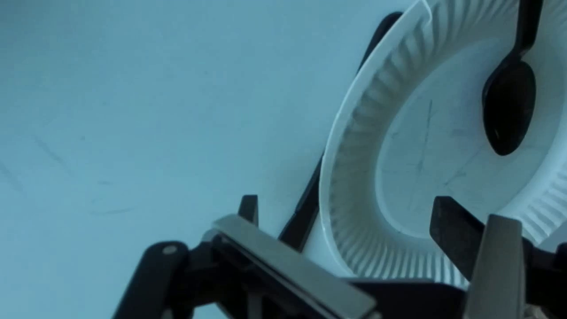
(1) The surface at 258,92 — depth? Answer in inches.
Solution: 5.9 in
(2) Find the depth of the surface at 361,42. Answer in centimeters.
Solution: 15.4 cm
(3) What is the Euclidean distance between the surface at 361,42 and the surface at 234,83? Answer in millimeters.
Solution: 63 mm
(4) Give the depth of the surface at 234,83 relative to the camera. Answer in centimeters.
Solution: 14.6 cm
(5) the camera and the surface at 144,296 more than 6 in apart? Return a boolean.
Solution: false
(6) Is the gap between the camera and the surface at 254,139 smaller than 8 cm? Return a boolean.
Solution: false
